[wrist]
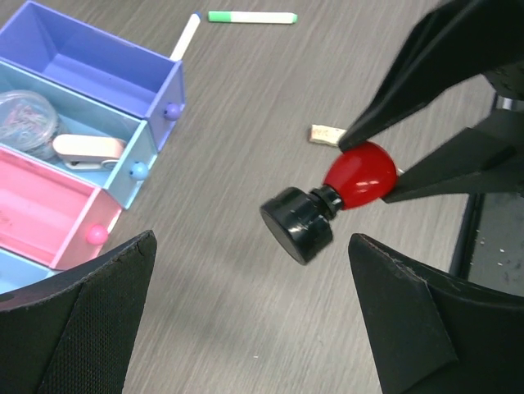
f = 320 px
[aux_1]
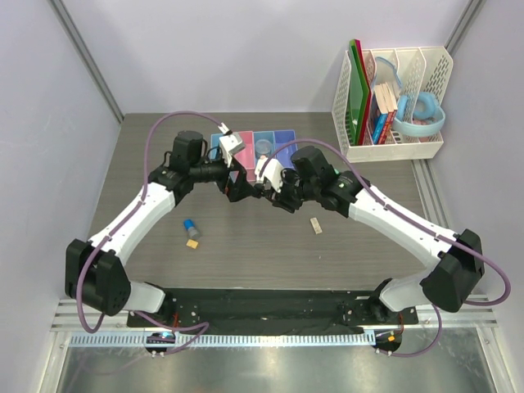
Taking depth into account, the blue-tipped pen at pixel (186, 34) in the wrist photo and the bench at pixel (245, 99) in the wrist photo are 11.6 cm apart.
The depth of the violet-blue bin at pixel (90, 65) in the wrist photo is 38.4 cm.
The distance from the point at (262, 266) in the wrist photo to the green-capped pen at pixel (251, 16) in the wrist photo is 33.4 cm.
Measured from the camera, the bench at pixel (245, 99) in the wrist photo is 41.0 cm away.
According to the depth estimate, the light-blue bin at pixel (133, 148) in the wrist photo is 29.7 cm from the camera.
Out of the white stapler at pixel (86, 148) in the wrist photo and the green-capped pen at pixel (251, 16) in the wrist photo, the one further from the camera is the green-capped pen.
